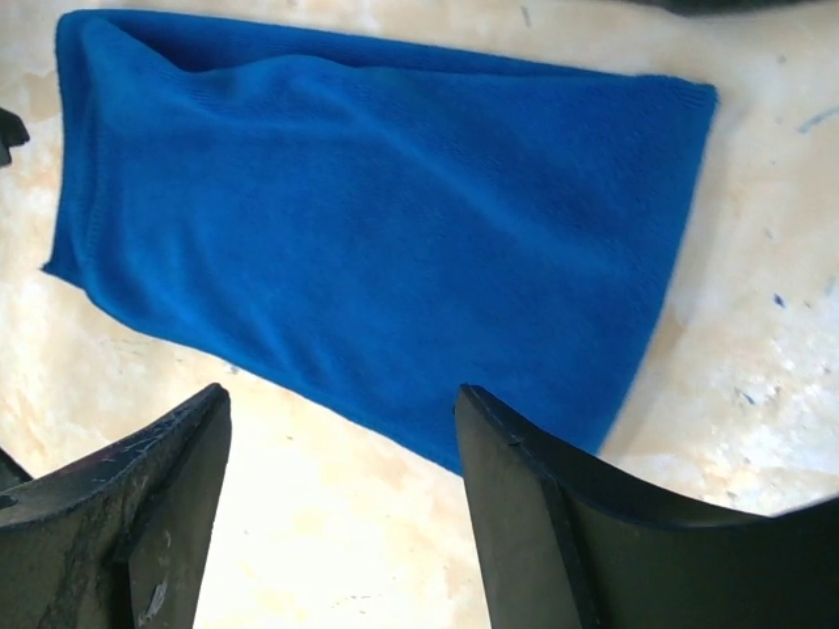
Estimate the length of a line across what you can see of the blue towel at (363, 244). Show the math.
Physical span ≈ 15.8 cm
Endpoints: (341, 413), (390, 40)
Span in pixels = √((390 − 341)² + (413 − 40)²) = 376 px
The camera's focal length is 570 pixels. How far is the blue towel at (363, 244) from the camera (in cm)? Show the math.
Depth = focal length × physical span ÷ span in pixels = 570 × 15.8 ÷ 376 = 24.0 cm
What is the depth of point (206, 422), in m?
0.123
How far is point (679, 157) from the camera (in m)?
0.181
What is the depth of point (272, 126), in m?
0.246
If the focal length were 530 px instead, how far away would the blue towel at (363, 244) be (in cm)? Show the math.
Depth = focal length × physical span ÷ span in pixels = 530 × 15.8 ÷ 376 = 22.3 cm
